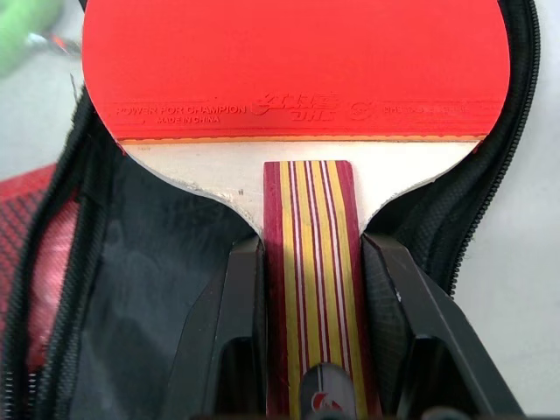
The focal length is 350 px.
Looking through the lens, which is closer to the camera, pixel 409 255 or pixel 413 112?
pixel 409 255

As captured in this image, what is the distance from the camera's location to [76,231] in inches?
5.16

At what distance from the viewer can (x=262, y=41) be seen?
0.110 m

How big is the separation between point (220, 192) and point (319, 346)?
4.9cm

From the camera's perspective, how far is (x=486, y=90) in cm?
10.9

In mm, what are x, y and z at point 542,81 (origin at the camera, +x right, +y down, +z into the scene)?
(102, -49, 130)

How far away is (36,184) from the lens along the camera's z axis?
0.475 feet

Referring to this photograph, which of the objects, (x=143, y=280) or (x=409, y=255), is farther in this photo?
(x=143, y=280)

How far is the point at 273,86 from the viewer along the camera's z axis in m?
0.108

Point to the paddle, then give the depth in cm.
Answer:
[297, 79], 10.8 cm

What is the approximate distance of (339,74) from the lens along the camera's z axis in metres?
0.109

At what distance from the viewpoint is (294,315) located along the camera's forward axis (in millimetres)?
78

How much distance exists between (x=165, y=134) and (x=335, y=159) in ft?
0.170

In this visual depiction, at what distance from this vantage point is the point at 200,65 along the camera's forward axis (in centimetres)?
10.8

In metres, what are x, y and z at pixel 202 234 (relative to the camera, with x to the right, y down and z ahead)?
(-0.027, 0.009, 0.127)

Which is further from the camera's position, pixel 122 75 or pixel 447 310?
pixel 122 75

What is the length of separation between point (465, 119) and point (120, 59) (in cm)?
11.1
